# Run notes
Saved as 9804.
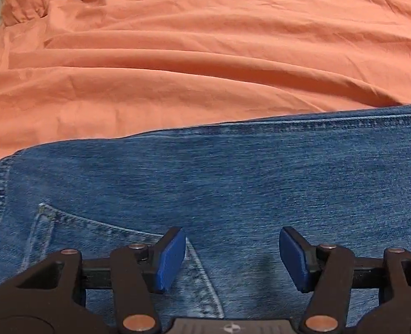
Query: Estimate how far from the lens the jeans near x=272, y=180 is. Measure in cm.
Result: 22.6 cm
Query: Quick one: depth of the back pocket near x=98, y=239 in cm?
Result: 20.2 cm
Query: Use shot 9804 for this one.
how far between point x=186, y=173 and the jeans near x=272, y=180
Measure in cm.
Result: 6.5 cm
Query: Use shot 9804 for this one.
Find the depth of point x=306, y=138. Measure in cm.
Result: 24.5 cm
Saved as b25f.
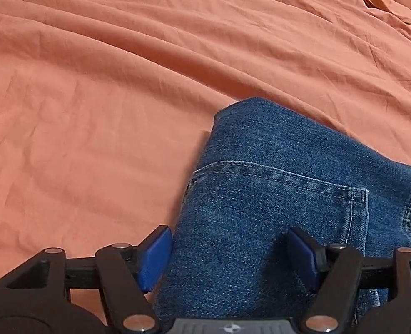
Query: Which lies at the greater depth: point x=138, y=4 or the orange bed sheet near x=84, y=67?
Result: point x=138, y=4
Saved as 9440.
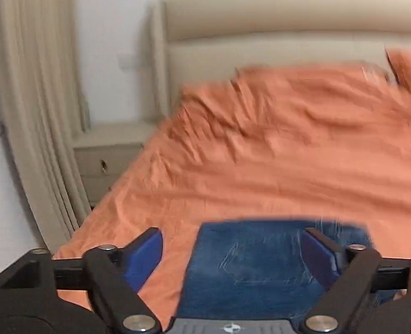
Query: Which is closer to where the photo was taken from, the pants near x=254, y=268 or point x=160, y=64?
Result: the pants near x=254, y=268
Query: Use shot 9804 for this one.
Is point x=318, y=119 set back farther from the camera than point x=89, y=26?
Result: no
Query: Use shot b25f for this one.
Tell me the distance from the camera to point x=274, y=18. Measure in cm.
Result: 44.3 cm
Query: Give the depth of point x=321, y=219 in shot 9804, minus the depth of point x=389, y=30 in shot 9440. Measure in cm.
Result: -101.4 cm
